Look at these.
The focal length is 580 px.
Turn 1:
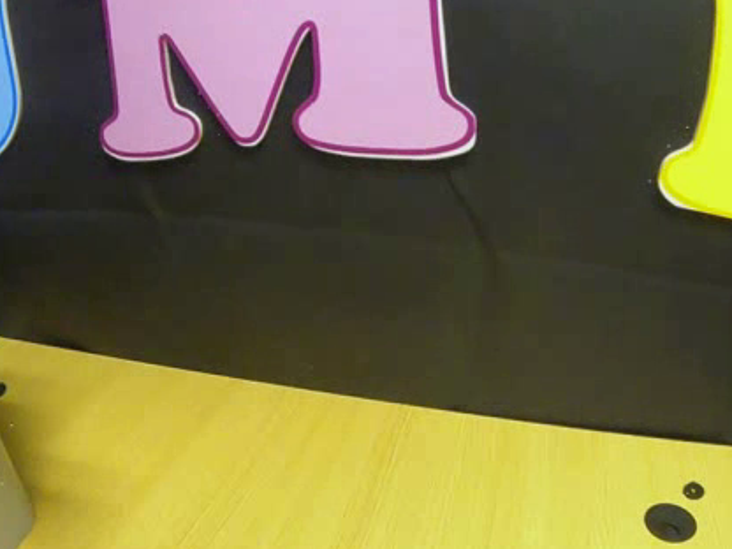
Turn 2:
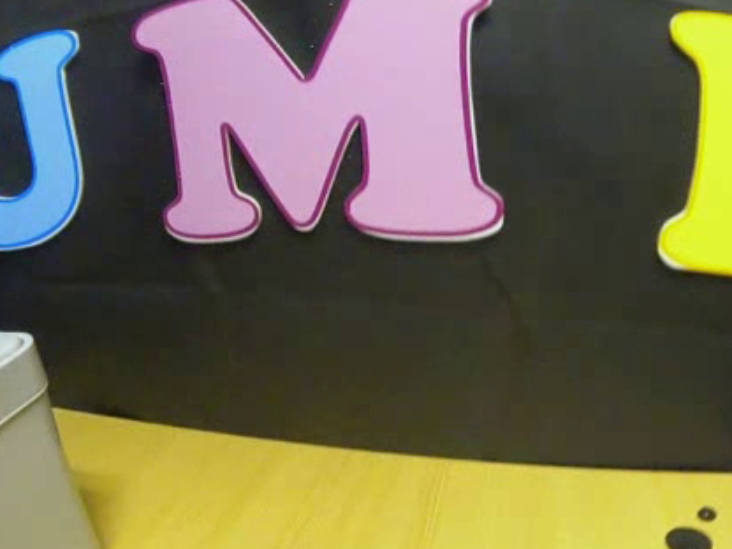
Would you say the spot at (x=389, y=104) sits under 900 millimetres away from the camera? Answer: yes
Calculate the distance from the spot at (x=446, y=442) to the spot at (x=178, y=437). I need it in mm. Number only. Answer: 378
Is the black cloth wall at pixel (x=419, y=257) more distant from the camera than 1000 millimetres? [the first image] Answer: no
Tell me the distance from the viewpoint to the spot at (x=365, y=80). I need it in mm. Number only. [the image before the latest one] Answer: 454
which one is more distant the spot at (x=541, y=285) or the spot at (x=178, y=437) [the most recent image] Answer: spot at (x=178, y=437)
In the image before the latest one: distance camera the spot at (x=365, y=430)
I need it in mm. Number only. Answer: 595
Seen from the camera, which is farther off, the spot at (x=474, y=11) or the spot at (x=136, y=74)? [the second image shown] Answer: spot at (x=136, y=74)
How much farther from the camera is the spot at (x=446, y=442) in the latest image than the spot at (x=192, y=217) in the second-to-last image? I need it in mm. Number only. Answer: 101
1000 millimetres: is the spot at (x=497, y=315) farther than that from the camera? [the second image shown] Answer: no
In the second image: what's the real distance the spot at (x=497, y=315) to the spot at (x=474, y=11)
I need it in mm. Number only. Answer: 350
